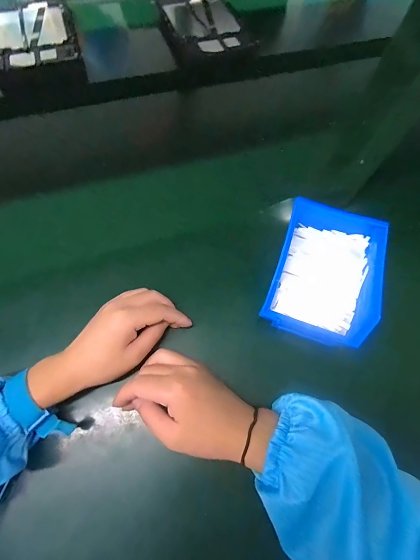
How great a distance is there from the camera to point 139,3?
774mm

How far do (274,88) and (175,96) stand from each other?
9.43 inches

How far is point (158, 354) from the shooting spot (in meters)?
0.310

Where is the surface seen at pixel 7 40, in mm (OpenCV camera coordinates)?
(-385, -458, 517)

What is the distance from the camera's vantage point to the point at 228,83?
63.7cm

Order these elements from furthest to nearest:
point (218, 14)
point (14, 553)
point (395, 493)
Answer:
point (218, 14)
point (14, 553)
point (395, 493)

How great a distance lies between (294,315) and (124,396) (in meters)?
0.196

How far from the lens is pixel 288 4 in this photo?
0.780m

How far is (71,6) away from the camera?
56.8 centimetres

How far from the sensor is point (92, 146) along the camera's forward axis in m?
0.507

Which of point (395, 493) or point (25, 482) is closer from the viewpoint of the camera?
point (395, 493)

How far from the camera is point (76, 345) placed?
11.44 inches

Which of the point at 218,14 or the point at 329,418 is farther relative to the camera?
the point at 218,14

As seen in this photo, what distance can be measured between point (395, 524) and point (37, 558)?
307mm

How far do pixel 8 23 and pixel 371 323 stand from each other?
0.804 m

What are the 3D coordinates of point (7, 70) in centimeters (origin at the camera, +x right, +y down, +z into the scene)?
(-35.1, -36.5, 47.3)

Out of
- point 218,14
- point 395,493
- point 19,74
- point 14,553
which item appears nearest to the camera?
point 395,493

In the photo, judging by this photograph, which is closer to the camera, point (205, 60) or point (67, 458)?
point (67, 458)

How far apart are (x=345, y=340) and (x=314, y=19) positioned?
0.987 m

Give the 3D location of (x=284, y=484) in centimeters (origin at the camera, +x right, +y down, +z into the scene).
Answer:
(5.9, 16.2, 24.5)

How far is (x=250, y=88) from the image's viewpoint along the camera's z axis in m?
0.653

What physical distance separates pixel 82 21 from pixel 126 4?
254mm

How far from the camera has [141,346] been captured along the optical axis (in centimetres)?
30.1
